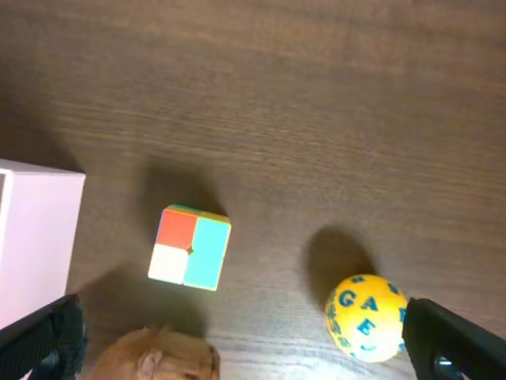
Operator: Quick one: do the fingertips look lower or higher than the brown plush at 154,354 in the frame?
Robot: Higher.
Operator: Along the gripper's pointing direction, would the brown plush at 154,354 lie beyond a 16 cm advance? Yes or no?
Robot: No.
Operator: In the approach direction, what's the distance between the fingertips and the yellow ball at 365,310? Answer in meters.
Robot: 0.120 m.
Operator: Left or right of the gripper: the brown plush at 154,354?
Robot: Left.
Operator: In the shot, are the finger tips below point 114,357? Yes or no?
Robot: No.
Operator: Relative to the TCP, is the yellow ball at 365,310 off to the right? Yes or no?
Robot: Yes.
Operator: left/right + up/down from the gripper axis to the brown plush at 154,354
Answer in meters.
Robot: 0.066 m left and 0.130 m down.
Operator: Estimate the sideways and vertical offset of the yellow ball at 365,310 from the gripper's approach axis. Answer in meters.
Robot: 0.085 m right and 0.115 m down.
